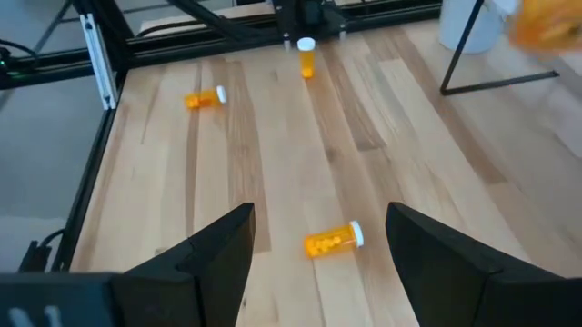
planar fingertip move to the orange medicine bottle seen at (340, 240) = 3.8 centimeters to the right and 13.1 centimeters down
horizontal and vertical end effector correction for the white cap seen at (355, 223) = 5.4 centimeters to the right and 11.5 centimeters down
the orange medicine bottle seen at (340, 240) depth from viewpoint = 31.6 centimeters
